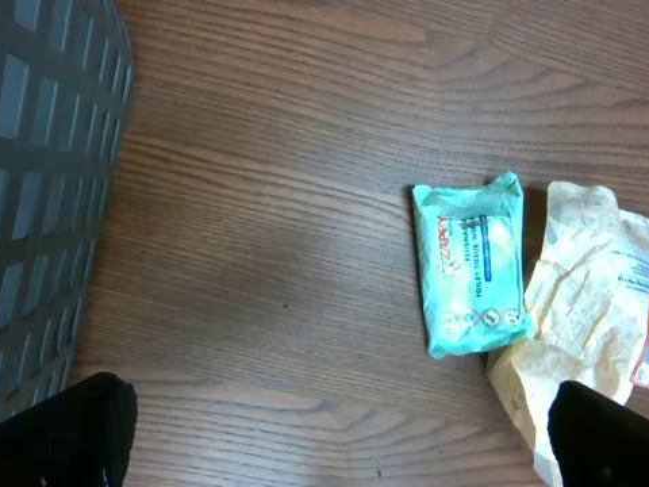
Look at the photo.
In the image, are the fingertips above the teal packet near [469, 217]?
No.
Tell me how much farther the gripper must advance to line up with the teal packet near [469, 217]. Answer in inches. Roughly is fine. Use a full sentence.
Ignoring sideways offset, the teal packet near [469, 217] is ahead of the fingertips along the gripper's pointing direction by 8 inches.
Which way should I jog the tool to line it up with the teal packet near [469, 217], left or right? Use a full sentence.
Horizontally, the teal packet near [469, 217] is offset from the gripper to the right.
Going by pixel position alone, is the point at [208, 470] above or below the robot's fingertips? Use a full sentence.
In the photo, the point at [208, 470] is below the robot's fingertips.
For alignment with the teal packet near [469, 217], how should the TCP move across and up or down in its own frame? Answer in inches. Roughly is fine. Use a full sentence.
The in-plane displacement from the gripper axis to the teal packet near [469, 217] amounts to 4 inches to the right and 2 inches down.
